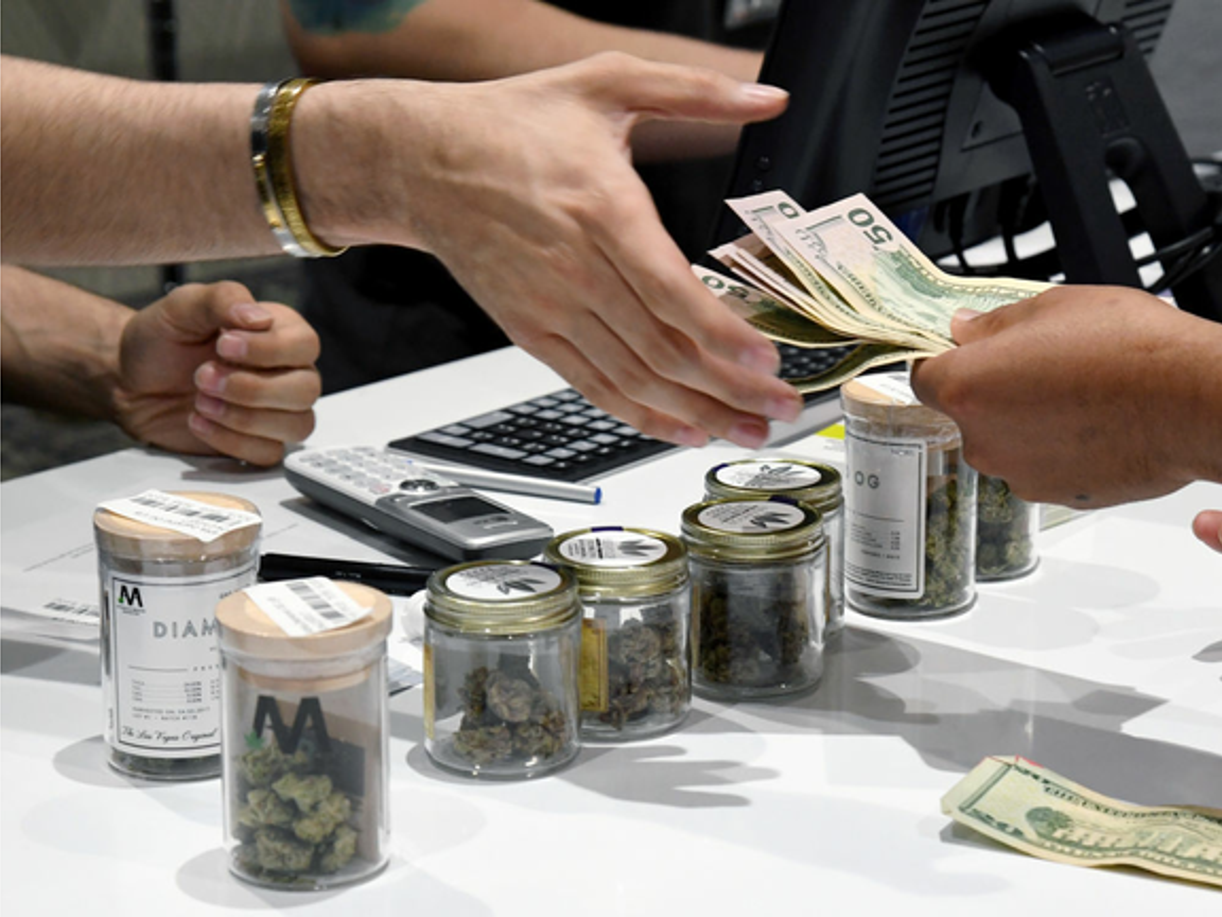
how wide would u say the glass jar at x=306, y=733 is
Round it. 6 centimeters
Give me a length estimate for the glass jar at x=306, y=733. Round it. 11 centimeters
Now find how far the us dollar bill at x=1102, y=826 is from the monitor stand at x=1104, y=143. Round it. 56 centimeters
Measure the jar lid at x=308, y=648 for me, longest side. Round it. 6 centimeters
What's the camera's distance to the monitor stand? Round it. 138 centimeters
